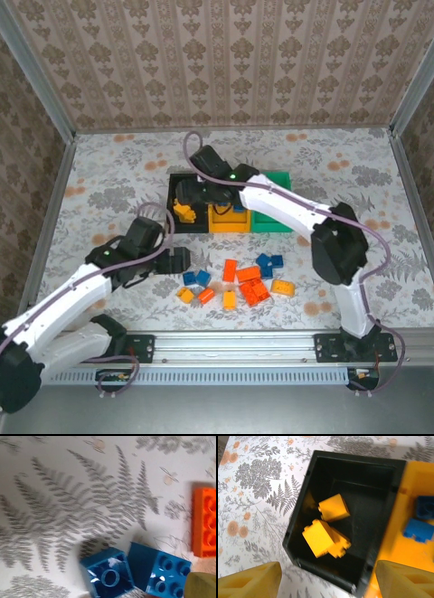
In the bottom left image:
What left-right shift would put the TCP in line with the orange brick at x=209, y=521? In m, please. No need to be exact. Right: 0.12 m.
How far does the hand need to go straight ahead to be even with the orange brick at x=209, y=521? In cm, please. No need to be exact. Approximately 11 cm.
